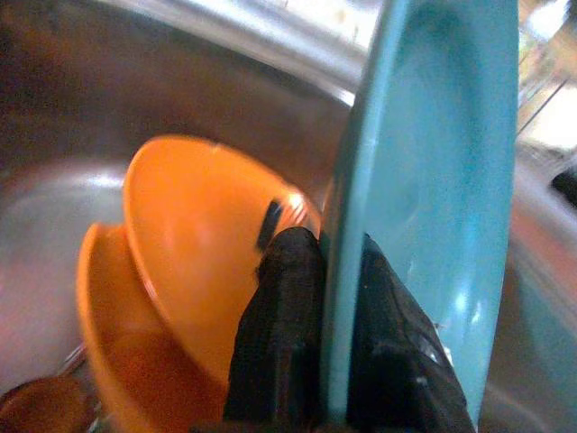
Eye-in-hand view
Tell me the distance between the surface at (97, 40) and the surface at (43, 400). Give it in cm. No need to be exact. 22 centimetres
How far is it from the surface at (480, 241) over to the surface at (26, 242) in cm? No need to be exact. 29 centimetres
In terms of distance to the camera, which is greater: the surface at (465, 214) or the surface at (53, 255)? The surface at (53, 255)
